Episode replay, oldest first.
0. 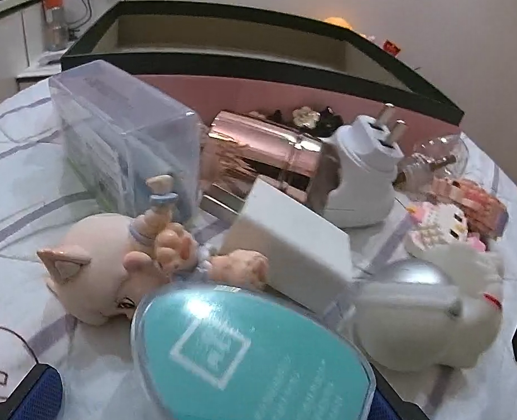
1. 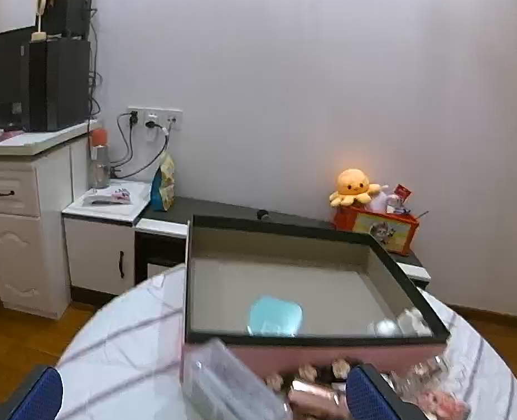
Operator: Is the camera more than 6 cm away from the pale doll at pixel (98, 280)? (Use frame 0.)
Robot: yes
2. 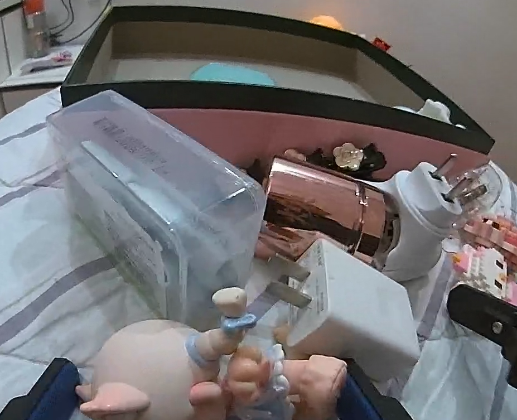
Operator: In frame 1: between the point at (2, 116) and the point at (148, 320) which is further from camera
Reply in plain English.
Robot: When the point at (2, 116) and the point at (148, 320) are compared by camera distance, the farther is the point at (2, 116).
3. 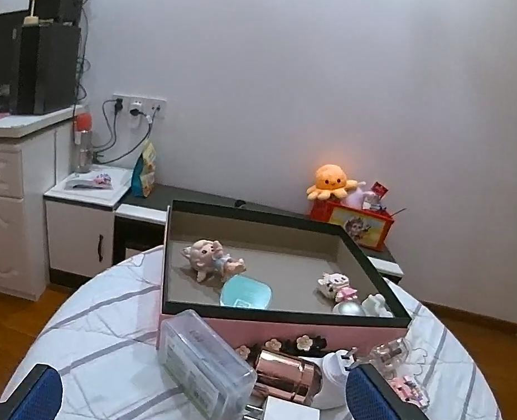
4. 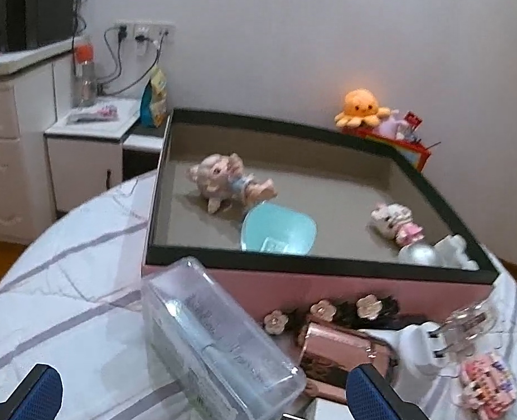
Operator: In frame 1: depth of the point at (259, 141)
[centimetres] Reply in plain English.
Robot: The point at (259, 141) is at a depth of 147.0 cm.
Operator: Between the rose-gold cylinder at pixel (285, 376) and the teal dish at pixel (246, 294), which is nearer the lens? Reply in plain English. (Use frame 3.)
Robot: In the comparison between the teal dish at pixel (246, 294) and the rose-gold cylinder at pixel (285, 376), the closer to the camera is the rose-gold cylinder.
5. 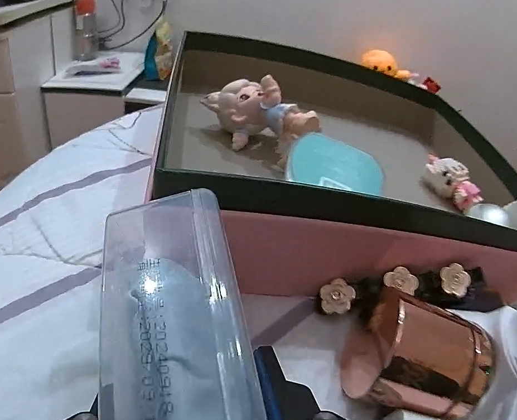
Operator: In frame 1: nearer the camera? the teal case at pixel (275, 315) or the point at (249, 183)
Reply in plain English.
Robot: Checking the teal case at pixel (275, 315) against the point at (249, 183), the one with less depth is the teal case at pixel (275, 315).
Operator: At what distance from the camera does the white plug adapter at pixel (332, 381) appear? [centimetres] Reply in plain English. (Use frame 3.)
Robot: The range from the camera to the white plug adapter at pixel (332, 381) is 27.2 cm.
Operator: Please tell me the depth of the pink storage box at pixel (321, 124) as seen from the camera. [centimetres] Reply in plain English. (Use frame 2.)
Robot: The pink storage box at pixel (321, 124) sits 17.1 cm from the camera.
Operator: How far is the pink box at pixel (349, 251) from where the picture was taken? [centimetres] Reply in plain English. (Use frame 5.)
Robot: The pink box at pixel (349, 251) is at a depth of 13.8 cm.
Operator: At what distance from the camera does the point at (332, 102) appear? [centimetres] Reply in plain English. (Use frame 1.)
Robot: Seen from the camera, the point at (332, 102) lies at a depth of 141.1 cm.
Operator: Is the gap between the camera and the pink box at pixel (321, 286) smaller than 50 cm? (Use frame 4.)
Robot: yes
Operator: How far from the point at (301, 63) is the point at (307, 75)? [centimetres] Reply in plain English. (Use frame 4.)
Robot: The 3D distance between the point at (307, 75) and the point at (301, 63) comes to 5.5 cm.
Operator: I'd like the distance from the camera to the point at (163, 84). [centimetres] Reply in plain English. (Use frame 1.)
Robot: The point at (163, 84) lies at roughly 137.8 cm from the camera.
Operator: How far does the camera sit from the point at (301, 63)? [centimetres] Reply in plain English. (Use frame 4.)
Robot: The z-distance from the camera to the point at (301, 63) is 129.4 cm.
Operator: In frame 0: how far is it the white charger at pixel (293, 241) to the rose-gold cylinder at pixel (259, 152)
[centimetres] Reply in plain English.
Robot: The rose-gold cylinder at pixel (259, 152) lies at a distance from the white charger at pixel (293, 241) of about 5.0 cm.
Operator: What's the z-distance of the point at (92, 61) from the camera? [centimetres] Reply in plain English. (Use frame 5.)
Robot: The depth at the point at (92, 61) is 108.6 cm.
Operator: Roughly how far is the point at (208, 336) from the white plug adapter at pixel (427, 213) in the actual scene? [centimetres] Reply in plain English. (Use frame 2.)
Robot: The point at (208, 336) and the white plug adapter at pixel (427, 213) are 10.9 cm apart.
